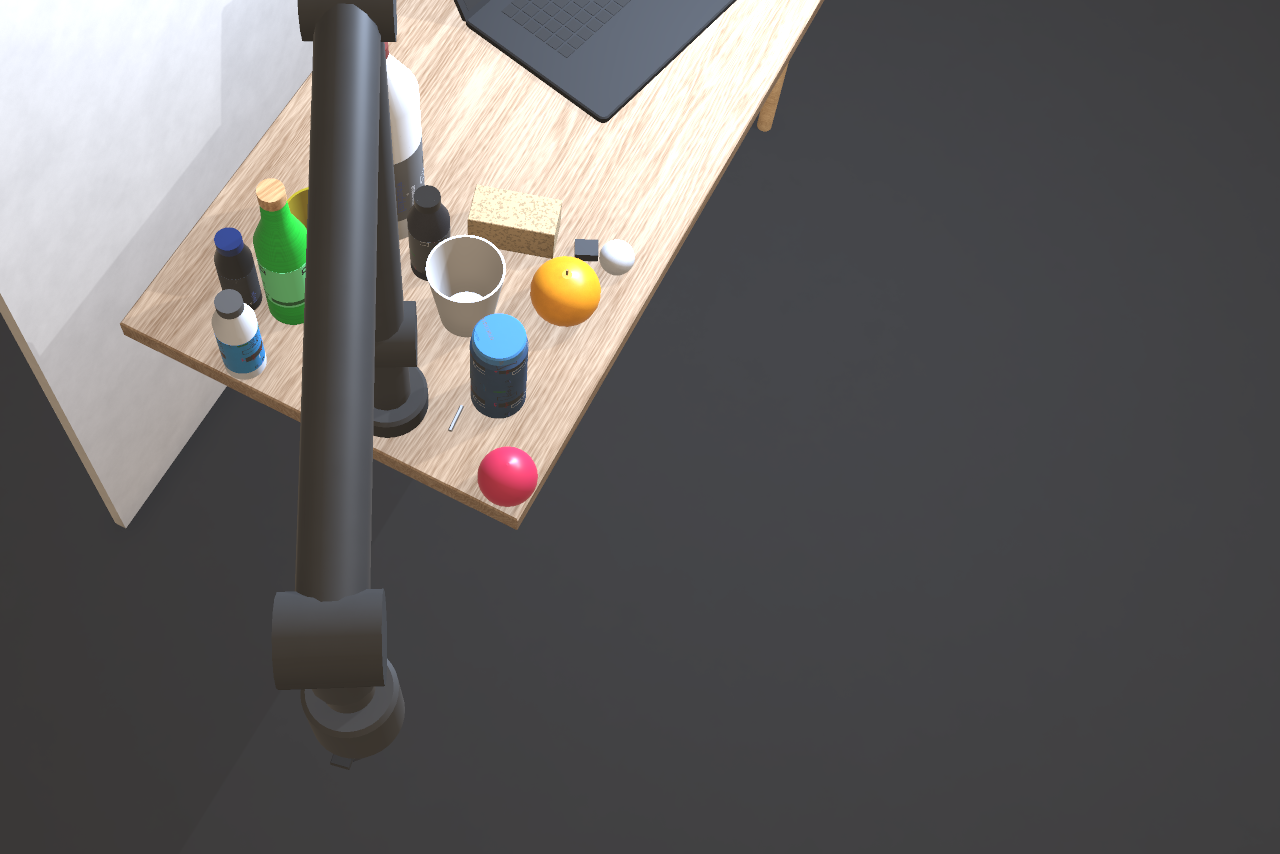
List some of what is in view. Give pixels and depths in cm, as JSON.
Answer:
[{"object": "bottle", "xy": [426, 227], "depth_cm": 179.2}]

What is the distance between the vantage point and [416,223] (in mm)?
1792

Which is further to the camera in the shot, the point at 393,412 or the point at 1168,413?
the point at 1168,413

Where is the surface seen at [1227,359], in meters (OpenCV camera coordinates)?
(1.070, -0.123, 2.893)

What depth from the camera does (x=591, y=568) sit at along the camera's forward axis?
2.61 metres

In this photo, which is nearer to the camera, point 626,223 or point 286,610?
point 286,610

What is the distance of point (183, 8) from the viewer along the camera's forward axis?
2.00 meters

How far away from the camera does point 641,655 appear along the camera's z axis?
255.0cm

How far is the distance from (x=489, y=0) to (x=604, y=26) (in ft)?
0.50

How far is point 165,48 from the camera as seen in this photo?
200.4cm

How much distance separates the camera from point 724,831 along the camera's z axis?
8.000 ft

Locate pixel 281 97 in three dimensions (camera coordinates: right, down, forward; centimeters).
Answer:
(-53.8, -49.5, 238.3)

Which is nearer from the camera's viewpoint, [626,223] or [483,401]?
[483,401]

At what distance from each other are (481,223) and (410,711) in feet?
3.05

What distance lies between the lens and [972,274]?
2.92 meters

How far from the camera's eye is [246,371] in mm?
1794

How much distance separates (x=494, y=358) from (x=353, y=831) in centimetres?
101.5

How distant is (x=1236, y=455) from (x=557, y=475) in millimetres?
1201
